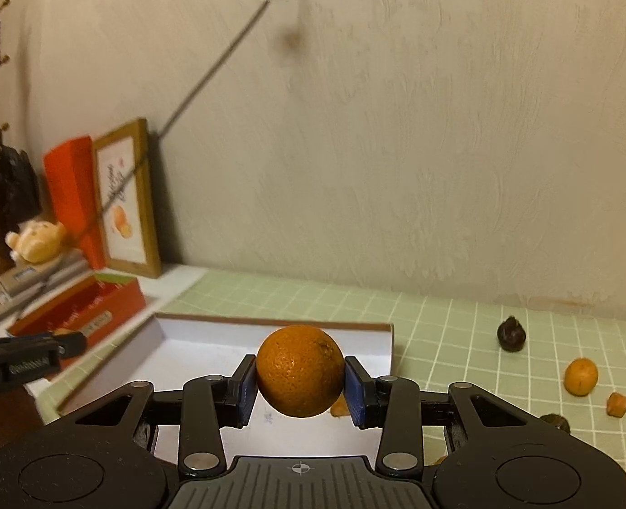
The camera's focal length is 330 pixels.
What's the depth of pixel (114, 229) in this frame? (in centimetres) 73
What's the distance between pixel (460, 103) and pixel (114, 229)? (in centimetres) 78
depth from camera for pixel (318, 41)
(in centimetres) 43
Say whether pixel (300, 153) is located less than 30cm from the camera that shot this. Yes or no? no
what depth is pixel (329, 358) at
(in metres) 0.12
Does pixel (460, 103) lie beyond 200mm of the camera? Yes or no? yes
